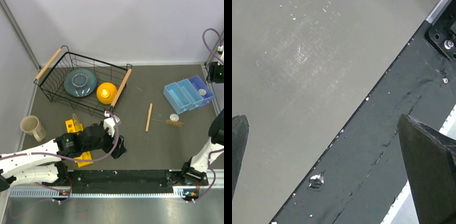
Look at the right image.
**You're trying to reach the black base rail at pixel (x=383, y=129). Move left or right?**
Right.

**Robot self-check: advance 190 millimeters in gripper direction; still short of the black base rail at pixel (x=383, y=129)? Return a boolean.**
False

